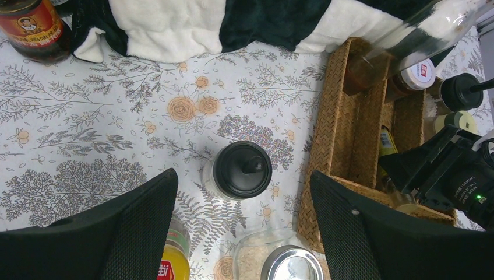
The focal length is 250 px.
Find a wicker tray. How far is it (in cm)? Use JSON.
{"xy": [352, 116], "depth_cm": 46.5}
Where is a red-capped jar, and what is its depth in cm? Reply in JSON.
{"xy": [38, 33], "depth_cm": 27.2}
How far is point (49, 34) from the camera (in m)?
0.281
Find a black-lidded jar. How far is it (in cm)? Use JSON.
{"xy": [235, 175], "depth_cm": 25.7}
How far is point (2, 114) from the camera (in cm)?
29.8
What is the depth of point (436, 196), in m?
0.303
